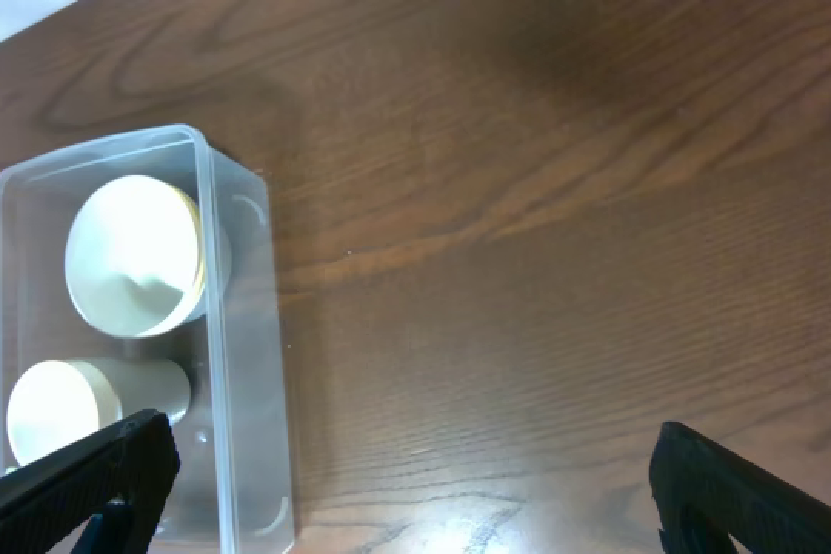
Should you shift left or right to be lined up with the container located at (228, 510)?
left
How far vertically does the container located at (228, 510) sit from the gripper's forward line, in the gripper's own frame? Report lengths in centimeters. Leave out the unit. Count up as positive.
-17.8
